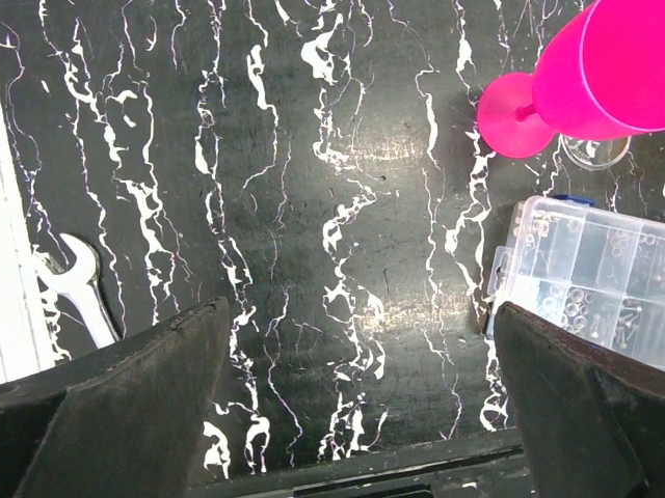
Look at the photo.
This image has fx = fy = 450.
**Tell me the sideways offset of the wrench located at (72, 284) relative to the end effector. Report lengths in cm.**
left: 23.9 centimeters

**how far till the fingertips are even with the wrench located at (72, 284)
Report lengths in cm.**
13.2 centimeters

